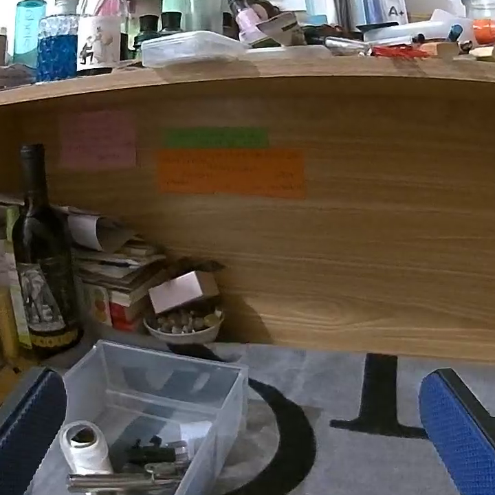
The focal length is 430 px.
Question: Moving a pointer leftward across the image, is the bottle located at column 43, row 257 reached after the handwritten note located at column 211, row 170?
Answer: Yes

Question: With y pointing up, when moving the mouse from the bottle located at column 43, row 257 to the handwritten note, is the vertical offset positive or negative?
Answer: Positive

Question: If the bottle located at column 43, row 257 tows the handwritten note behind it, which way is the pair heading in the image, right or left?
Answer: Left

